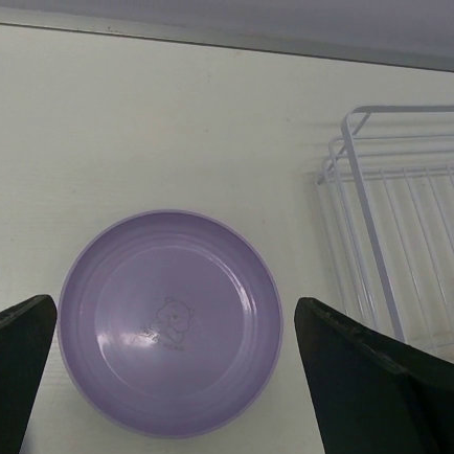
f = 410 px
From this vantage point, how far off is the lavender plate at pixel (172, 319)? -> 37.8 cm.
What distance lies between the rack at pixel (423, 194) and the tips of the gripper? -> 43.5 cm.
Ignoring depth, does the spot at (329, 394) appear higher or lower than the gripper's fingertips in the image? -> Lower.
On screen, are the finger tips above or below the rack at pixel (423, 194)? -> Below.
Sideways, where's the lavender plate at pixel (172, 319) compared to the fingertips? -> 1.2 cm left.
